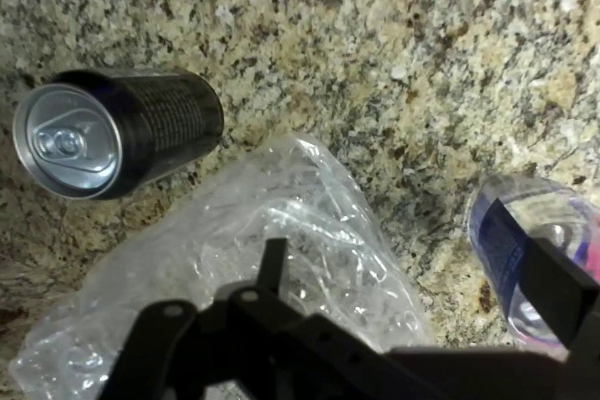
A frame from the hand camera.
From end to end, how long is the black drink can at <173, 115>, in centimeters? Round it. 12 cm
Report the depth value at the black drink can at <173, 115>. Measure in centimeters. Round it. 24 cm
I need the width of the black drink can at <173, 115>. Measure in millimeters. 63 mm
